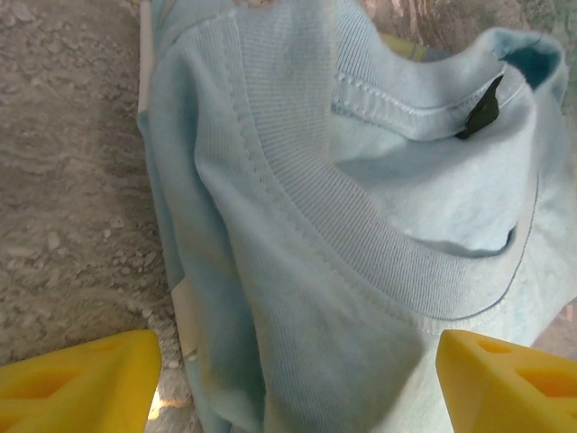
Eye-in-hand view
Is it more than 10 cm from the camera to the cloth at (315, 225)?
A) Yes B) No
B

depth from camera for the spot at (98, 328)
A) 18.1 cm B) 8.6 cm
B

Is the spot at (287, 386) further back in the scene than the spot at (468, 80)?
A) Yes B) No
B

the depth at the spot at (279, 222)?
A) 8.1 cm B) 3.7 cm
A

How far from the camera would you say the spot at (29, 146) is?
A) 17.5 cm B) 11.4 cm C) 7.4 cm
C

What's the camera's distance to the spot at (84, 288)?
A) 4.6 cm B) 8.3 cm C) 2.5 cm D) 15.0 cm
B

